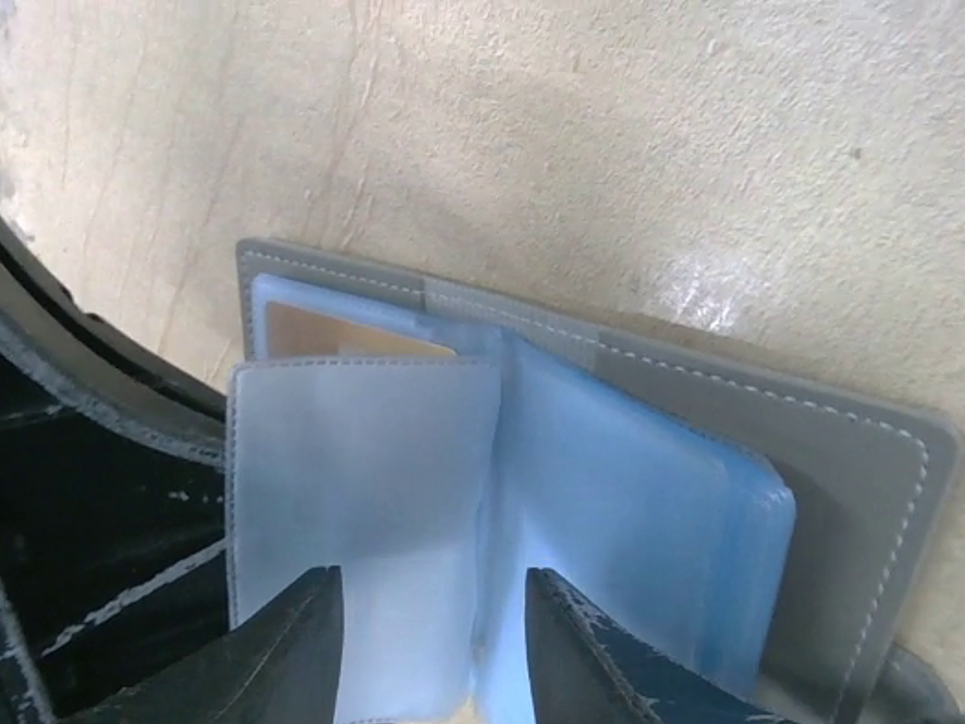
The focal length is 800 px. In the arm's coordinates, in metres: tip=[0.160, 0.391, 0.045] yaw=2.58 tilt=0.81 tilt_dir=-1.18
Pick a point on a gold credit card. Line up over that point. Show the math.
Gold credit card: pixel (308, 332)
Spot straight below the gripper: (501, 551)
Gap right in the picture ≈ -0.054 m
Gap up in the picture ≈ 0.038 m
Picture right, in the arm's axes = (cos(yaw), sin(yaw)) = (cos(2.58), sin(2.58)) = (-0.846, 0.533)
Picture up, in the arm's axes = (-sin(yaw), cos(yaw)) = (-0.533, -0.846)
Move = gap right × picture right + gap up × picture up = -0.054 × (-0.846, 0.533) + 0.038 × (-0.533, -0.846) = (0.025, -0.061) m
Target = tip + move = (0.160, 0.391) + (0.025, -0.061) = (0.185, 0.330) m
Length of the move = √(0.025² + (-0.061)²) = 0.066 m
Lined up before moving (within 0.02 m)? 0.066 ≥ 0.02, so no
